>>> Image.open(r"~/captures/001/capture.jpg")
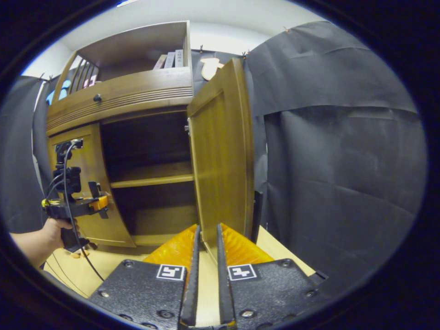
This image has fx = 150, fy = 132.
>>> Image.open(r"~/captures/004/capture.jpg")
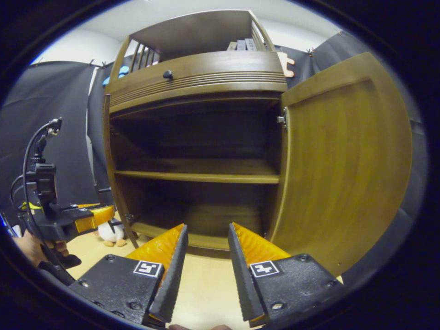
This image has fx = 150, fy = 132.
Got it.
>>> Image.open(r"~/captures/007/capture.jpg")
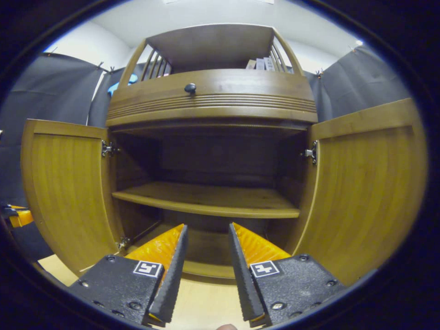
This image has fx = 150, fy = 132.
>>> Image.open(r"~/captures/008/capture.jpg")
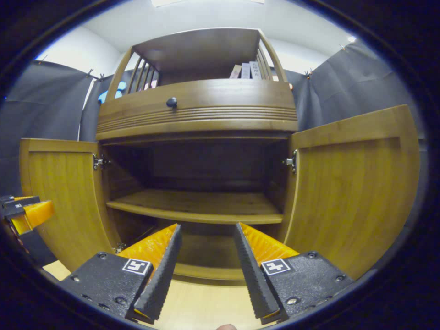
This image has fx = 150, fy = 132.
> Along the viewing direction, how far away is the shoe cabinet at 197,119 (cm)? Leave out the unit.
29.7
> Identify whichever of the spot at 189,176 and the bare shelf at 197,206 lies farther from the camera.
spot at 189,176
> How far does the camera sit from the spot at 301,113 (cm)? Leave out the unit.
88.8
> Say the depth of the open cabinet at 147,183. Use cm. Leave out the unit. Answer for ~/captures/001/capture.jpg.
39.2
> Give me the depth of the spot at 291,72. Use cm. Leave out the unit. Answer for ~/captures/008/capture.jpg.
93.3
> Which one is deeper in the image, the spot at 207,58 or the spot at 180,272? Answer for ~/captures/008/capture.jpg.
spot at 207,58
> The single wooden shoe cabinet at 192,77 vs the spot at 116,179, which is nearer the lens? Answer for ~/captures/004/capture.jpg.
single wooden shoe cabinet at 192,77
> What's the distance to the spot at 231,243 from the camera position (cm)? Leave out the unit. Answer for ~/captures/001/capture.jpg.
10.2
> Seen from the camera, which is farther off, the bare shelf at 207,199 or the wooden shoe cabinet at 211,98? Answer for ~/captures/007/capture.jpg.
bare shelf
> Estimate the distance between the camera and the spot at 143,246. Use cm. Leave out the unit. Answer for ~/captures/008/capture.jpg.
8.8
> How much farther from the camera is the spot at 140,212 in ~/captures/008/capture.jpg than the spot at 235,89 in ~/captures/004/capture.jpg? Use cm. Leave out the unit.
4.8
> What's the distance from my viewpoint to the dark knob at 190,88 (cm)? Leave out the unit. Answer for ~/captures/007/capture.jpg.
26.9
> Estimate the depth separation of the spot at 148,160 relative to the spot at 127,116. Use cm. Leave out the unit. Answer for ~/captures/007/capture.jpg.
24.1
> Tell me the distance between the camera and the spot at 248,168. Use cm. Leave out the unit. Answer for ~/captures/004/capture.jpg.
44.3
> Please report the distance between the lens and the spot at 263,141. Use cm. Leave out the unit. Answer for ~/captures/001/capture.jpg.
107.8
